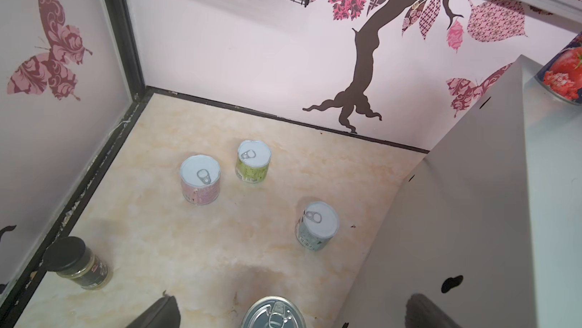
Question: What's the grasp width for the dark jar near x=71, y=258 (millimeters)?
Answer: 45 mm

